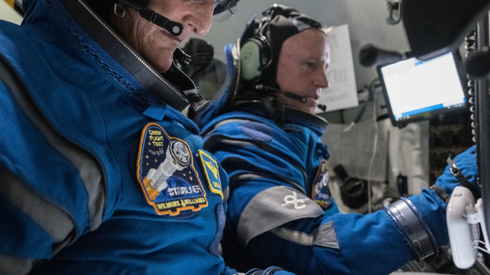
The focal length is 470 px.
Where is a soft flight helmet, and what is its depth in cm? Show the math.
Position in the image: (268, 44)
Edges: (241, 87), (292, 8)
Apparent span = sqrt((292 - 241)^2 + (87 - 8)^2) = 94 px
Physical span ≈ 22.6 cm
Depth = focal length * physical span / apparent span = 470 * 22.6 / 94 = 113.0 cm
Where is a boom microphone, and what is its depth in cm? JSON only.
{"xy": [144, 12], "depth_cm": 57.3}
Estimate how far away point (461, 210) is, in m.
0.548
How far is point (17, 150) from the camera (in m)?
0.407
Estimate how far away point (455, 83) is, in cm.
109.3
